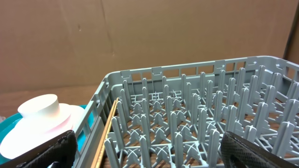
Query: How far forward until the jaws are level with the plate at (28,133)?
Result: Approximately 17.4 centimetres.
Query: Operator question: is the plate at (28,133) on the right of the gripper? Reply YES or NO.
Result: NO.
